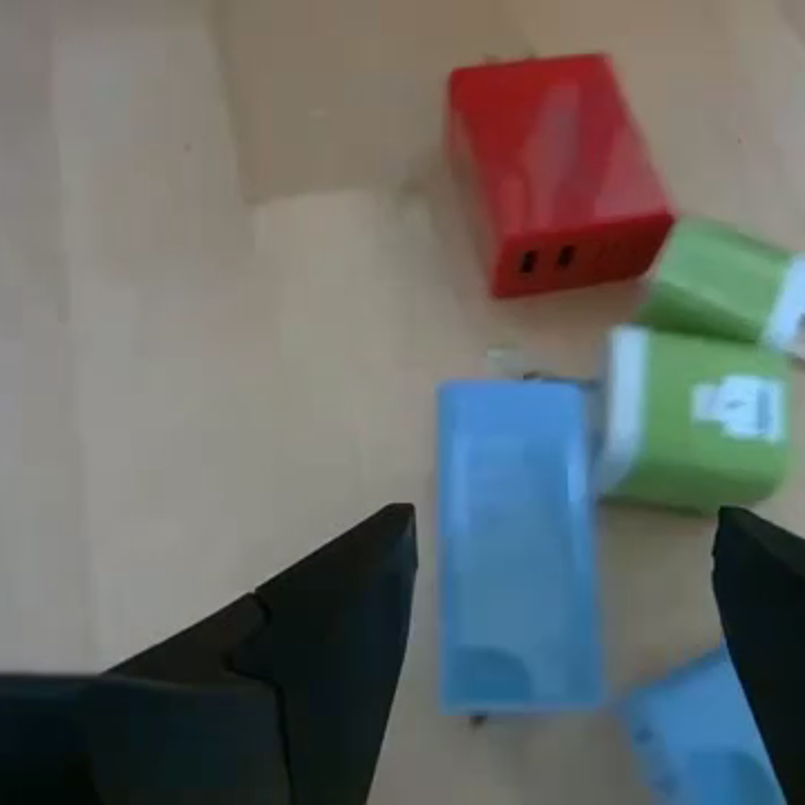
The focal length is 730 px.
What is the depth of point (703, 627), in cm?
16.1
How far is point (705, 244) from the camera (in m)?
0.166
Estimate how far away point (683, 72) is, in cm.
23.2
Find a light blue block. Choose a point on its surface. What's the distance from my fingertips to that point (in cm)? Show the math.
Where the fingertips would meet: at (561, 536), depth ~ 11.0 cm
Light blue block: at (519, 616), depth ~ 11.5 cm
Forward = object depth - fingertip depth = 11.5 - 11.0 = 0.5 cm
Right of the fingertips ~ -0.6 cm
Down from the fingertips ~ 1.4 cm
Total distance = sqrt(forward**2 + right**2 + down**2) = sqrt(0.5**2 + (-0.6)**2 + 1.4**2) = 1.6 cm
